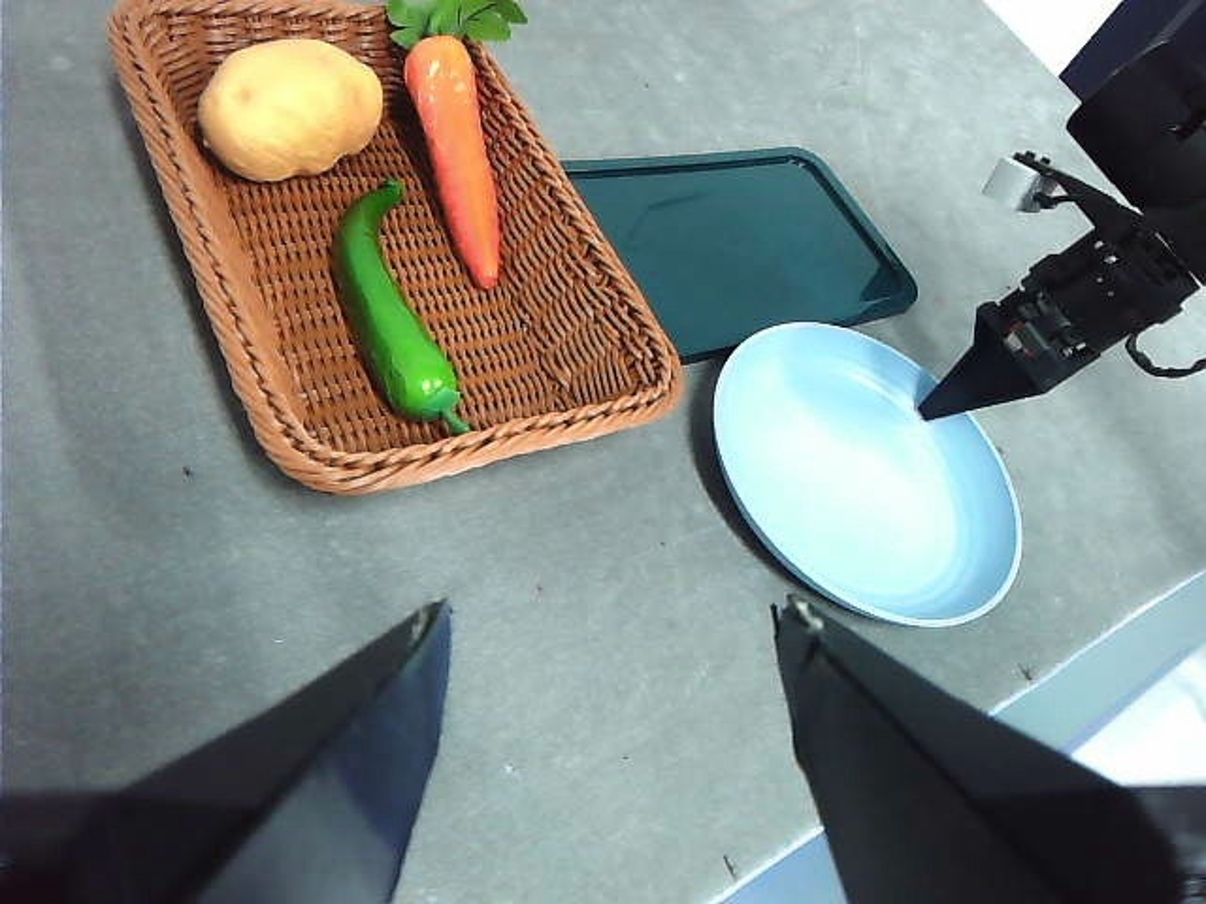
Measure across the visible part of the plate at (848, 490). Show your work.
Physical span ≈ 19.8 cm
Edge pixels: (733, 351), (996, 605)
Span in pixels = √((996 − 733)² + (605 − 351)²) = 366 px
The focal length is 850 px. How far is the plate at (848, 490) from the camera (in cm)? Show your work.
Depth = focal length × physical span ÷ span in pixels = 850 × 19.8 ÷ 366 = 46.0 cm
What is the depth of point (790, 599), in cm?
44.1
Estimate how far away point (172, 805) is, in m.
0.064
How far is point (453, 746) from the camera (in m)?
0.339
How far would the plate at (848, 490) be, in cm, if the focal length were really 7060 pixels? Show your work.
Depth = focal length × physical span ÷ span in pixels = 7060 × 19.8 ÷ 366 = 381.9 cm
